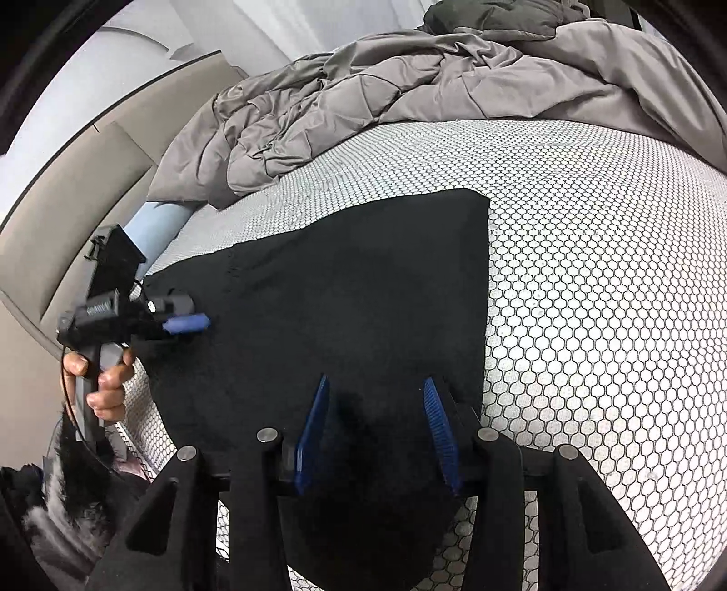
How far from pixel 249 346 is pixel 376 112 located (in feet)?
1.68

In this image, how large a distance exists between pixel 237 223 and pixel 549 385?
0.56 m

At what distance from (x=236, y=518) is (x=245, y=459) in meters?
0.02

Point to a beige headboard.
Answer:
[68,182]

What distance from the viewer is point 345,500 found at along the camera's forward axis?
4.88 inches

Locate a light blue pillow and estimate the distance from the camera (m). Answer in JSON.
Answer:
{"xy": [155, 227], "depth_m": 0.672}

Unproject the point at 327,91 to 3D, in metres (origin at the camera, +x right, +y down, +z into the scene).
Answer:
(-0.111, -0.531, 0.515)

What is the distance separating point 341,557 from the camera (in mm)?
103

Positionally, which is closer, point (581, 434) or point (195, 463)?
point (195, 463)

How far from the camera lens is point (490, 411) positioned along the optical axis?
5.58 inches

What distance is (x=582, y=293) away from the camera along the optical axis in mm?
156

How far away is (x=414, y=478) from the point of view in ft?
0.40

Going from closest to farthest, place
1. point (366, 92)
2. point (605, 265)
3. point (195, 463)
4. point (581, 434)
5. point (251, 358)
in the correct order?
point (195, 463) → point (581, 434) → point (605, 265) → point (251, 358) → point (366, 92)

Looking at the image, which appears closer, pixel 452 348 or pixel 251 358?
pixel 452 348

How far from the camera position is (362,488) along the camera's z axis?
0.13 m

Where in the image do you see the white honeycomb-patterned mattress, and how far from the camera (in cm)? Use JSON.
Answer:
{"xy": [591, 273], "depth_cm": 16.0}

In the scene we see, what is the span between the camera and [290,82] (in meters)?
0.60

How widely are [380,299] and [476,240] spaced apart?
0.09 metres

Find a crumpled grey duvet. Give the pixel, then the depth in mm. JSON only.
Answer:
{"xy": [409, 82], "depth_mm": 417}

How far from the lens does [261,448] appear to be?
0.07m

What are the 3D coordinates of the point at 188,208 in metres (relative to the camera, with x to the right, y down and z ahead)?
(-0.624, -0.358, 0.760)
